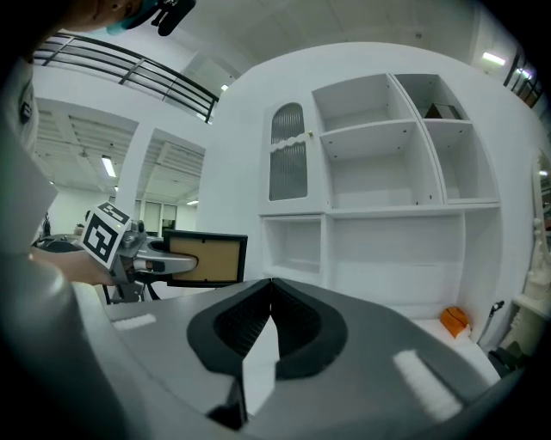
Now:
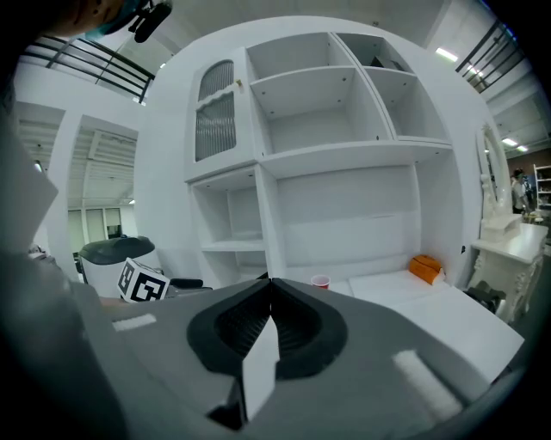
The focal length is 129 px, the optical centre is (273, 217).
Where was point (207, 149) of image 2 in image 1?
[279, 190]
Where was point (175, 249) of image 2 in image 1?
hidden
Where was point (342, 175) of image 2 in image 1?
[394, 222]
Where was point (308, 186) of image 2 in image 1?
[362, 228]
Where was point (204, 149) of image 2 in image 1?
[277, 191]
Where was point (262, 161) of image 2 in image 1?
[328, 212]
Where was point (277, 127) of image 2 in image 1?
[338, 168]
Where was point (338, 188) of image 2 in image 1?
[389, 234]
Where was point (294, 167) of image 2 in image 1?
[352, 215]
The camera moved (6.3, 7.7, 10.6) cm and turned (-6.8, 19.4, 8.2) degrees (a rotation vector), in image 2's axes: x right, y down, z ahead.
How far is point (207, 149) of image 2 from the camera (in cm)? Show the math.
Same point in image 1: (279, 190)
Lens distortion: too large to triangulate
Estimated depth ≈ 39.7 cm
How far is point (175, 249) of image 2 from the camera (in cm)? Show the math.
Same point in image 1: hidden, so can't triangulate
Estimated depth ≈ 86.1 cm
